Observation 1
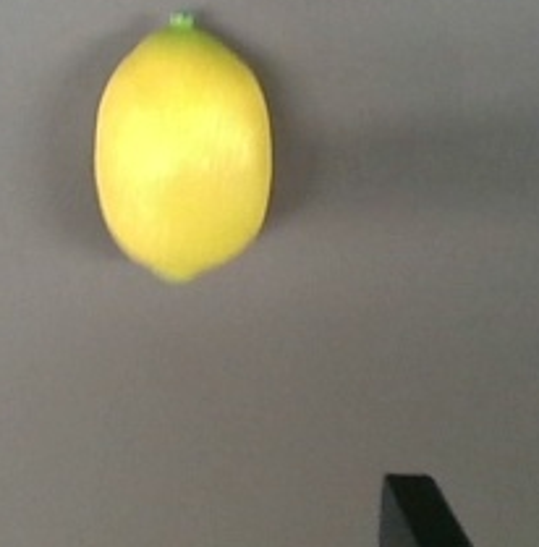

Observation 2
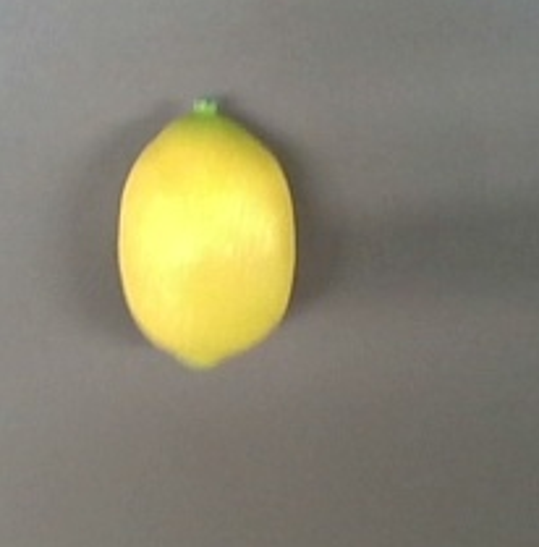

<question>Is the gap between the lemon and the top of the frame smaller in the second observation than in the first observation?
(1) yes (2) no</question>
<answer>2</answer>
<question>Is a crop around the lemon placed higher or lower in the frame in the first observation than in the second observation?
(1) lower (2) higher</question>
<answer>2</answer>
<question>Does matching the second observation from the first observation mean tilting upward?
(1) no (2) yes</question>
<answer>2</answer>
